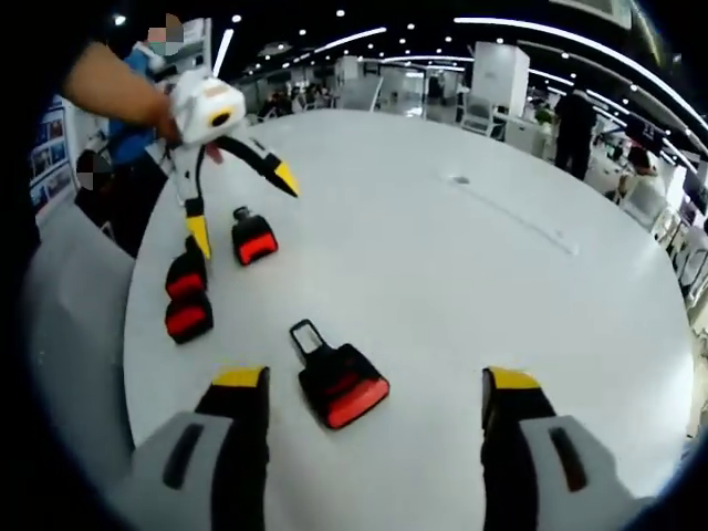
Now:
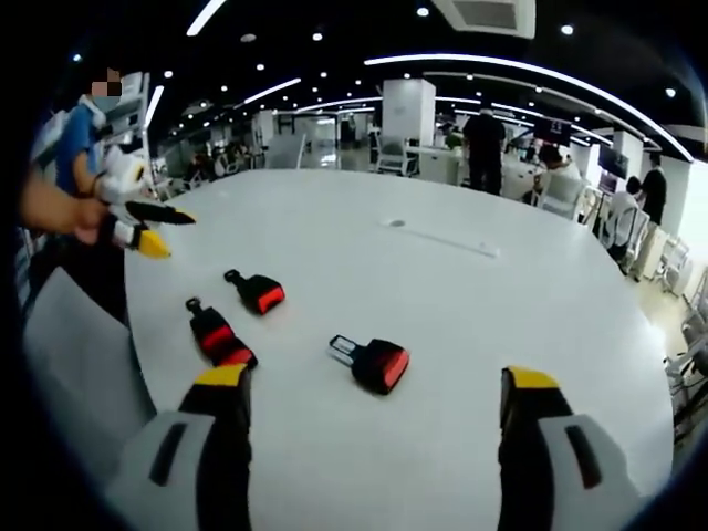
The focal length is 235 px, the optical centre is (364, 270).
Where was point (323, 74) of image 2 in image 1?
[411, 26]
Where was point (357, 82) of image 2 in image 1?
[447, 39]
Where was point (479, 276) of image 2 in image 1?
[550, 278]
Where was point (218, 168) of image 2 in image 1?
[295, 107]
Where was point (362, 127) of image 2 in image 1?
[451, 86]
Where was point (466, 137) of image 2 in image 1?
[557, 115]
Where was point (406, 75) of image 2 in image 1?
[499, 40]
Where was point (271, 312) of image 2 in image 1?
[257, 264]
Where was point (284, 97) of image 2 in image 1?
[370, 46]
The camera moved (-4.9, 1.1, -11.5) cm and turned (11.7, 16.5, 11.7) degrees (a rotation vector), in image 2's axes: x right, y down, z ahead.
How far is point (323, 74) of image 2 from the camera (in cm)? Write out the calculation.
Same point in image 1: (411, 26)
Lens distortion: too large to triangulate
Estimated depth ≈ 403.8 cm
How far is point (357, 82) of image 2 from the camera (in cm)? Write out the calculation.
Same point in image 1: (447, 39)
Lens distortion: too large to triangulate
Estimated depth ≈ 448.9 cm
